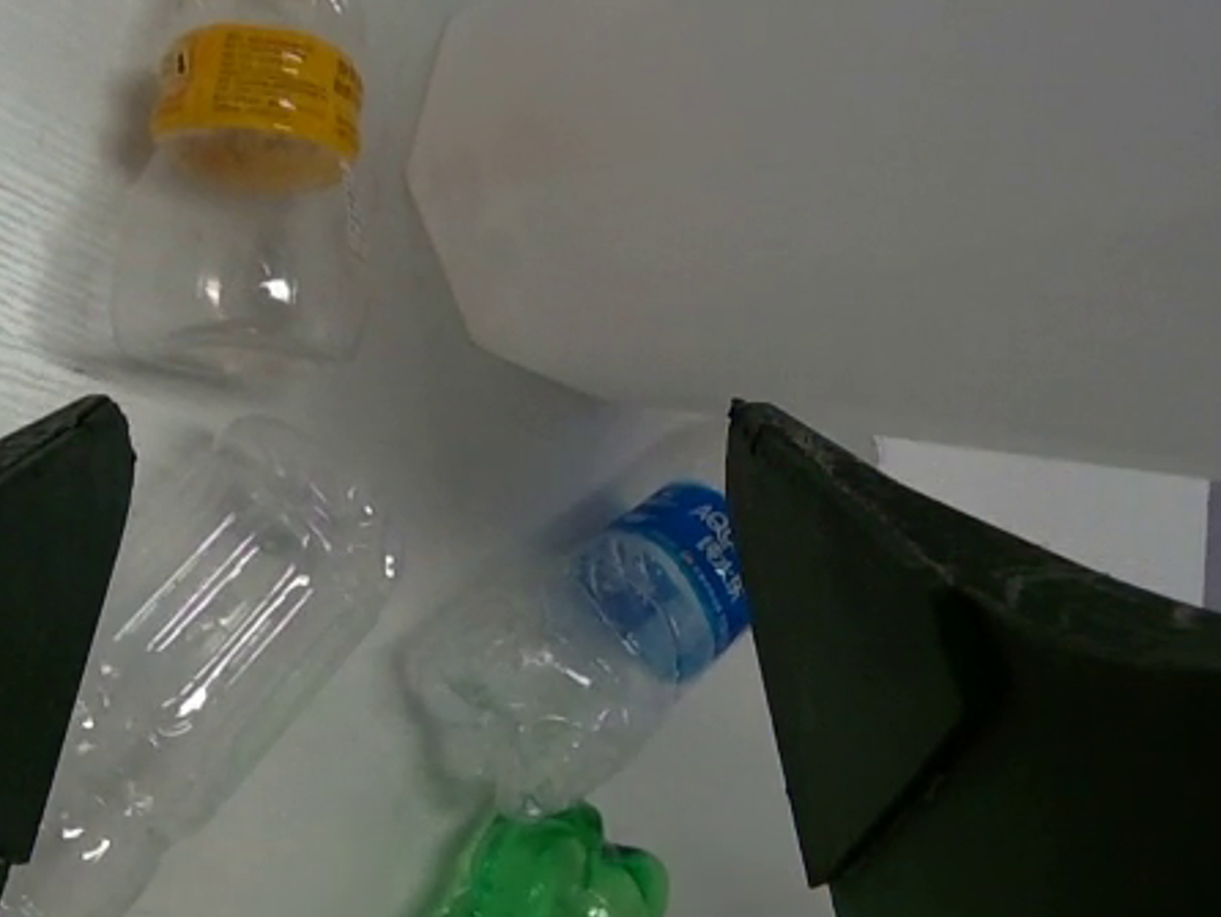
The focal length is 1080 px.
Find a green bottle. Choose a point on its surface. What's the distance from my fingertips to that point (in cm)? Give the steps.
Where the fingertips would meet: at (422, 424), depth ≈ 14.9 cm
Green bottle: at (540, 882), depth ≈ 32.1 cm
Forward = object depth - fingertip depth = 32.1 - 14.9 = 17.2 cm
Right of the fingertips ≈ 2.9 cm
Down from the fingertips ≈ 15.7 cm
Straight-line distance = √(forward² + right² + down²) = √(17.2² + 2.9² + 15.7²) = 23.5 cm
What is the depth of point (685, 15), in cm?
24.7
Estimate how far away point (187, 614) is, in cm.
30.1
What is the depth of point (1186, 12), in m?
0.159
